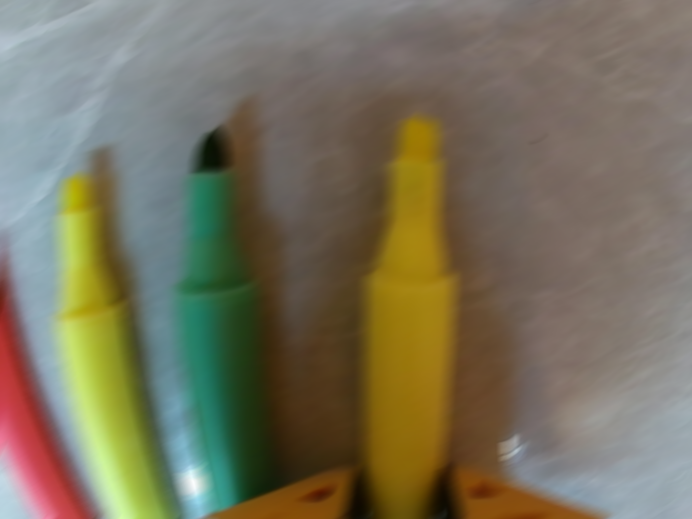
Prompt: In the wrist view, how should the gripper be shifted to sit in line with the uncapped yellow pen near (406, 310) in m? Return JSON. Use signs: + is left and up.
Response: {"left_m": 0.000, "up_m": 0.041}

